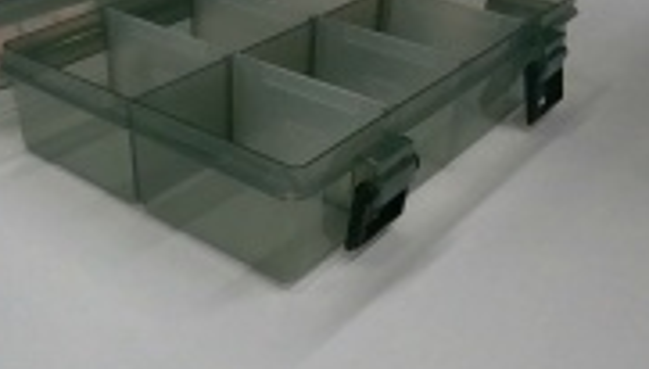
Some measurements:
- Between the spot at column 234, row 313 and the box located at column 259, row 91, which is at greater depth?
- The box located at column 259, row 91
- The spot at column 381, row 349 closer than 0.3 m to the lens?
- Yes
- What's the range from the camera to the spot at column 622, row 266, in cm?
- 25.5 cm
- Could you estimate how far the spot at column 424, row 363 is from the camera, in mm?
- 209 mm
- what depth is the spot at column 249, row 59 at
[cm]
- 26.6 cm
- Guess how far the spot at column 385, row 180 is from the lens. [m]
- 0.237 m
